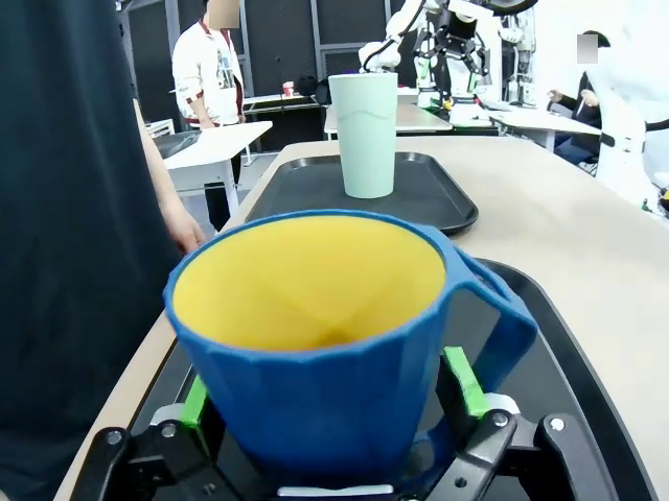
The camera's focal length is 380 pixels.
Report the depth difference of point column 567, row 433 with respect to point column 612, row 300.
-6.8 inches
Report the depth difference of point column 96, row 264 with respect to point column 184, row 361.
2.1 inches
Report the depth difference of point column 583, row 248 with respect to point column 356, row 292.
7.6 inches
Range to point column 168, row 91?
173.1 inches
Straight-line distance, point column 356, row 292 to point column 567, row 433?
3.3 inches
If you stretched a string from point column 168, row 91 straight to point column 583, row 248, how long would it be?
206.4 inches
